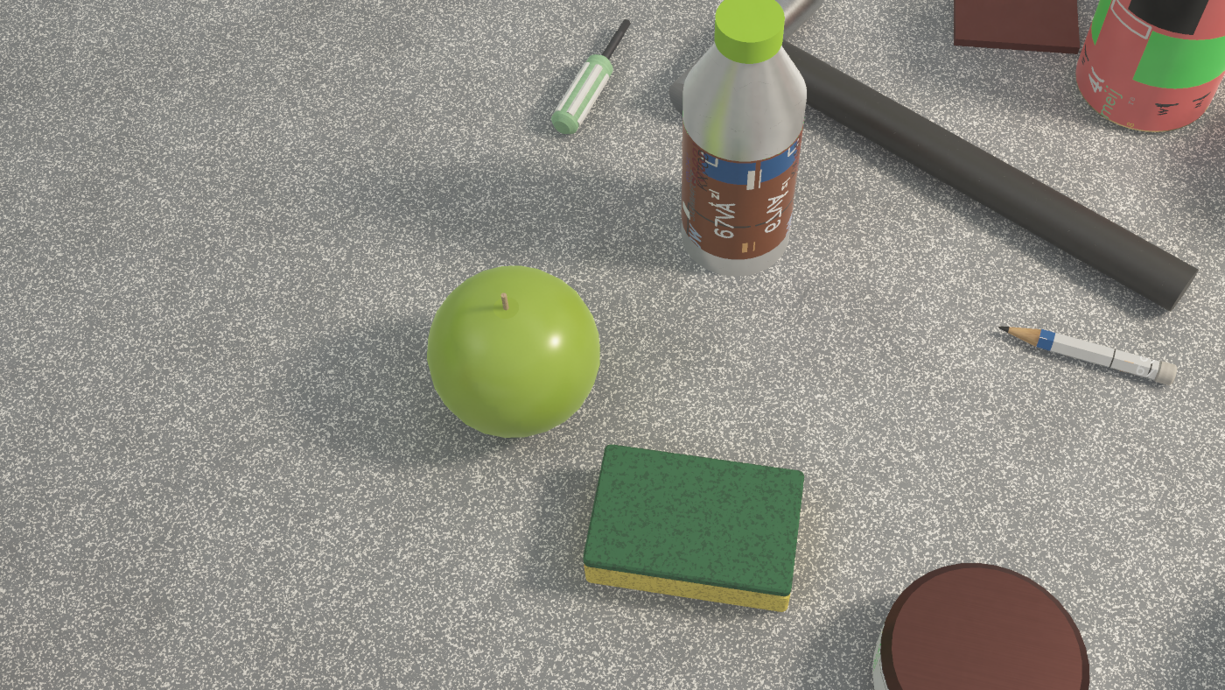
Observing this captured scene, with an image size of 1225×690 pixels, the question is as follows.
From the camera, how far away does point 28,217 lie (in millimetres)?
748

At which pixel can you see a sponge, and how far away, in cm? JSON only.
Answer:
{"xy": [695, 527], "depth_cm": 61.1}

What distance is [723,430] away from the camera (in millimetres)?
664

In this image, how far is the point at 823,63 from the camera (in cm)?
75.6

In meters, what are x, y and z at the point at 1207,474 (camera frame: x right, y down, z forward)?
(0.278, 0.060, 0.643)

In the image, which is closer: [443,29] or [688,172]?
[688,172]

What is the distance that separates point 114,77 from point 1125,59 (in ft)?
1.85

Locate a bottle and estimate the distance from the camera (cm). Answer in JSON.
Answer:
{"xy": [741, 142], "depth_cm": 62.2}

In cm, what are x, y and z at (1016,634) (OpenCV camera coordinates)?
(16.7, 12.0, 57.0)

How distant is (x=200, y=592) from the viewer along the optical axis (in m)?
0.63

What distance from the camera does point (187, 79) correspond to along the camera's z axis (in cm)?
79.8

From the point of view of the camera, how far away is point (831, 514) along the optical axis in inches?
25.16

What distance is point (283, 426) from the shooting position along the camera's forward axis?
2.211 feet

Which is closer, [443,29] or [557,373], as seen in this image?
[557,373]

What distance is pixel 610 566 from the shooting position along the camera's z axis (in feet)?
1.98

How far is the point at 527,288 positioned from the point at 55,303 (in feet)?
0.88

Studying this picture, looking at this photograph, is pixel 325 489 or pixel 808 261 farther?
pixel 808 261

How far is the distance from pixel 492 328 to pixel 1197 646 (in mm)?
338

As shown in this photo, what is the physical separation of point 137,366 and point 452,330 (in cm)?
18.5
